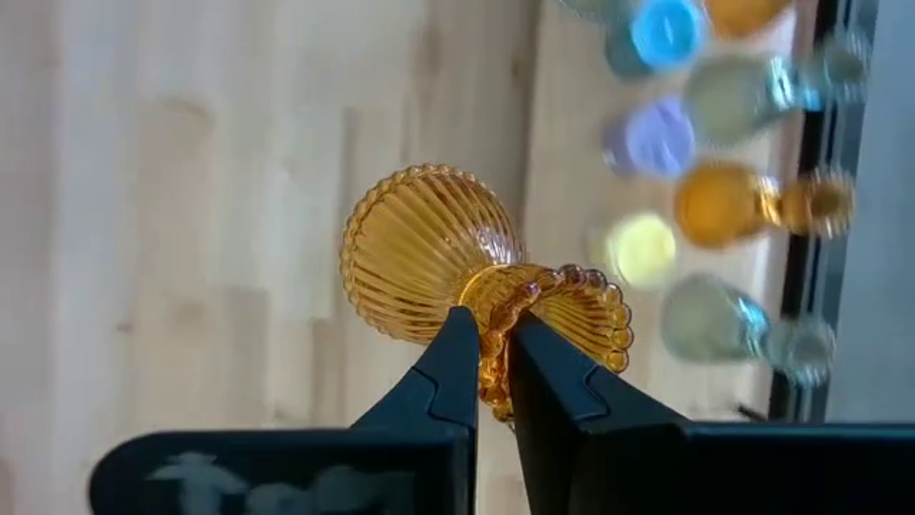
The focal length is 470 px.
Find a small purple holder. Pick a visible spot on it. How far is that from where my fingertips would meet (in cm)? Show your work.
Where the fingertips would meet: at (499, 335), depth ~ 10.9 cm
Small purple holder: at (649, 140), depth ~ 30.4 cm
Forward = object depth - fingertip depth = 30.4 - 10.9 = 19.5 cm
Right of the fingertips ~ 11.8 cm
Down from the fingertips ~ -9.4 cm
Straight-line distance = sqrt(forward**2 + right**2 + down**2) = sqrt(19.5**2 + 11.8**2 + (-9.4)**2) = 24.7 cm
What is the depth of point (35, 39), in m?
0.295
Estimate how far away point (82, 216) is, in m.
0.308
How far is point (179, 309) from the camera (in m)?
0.327
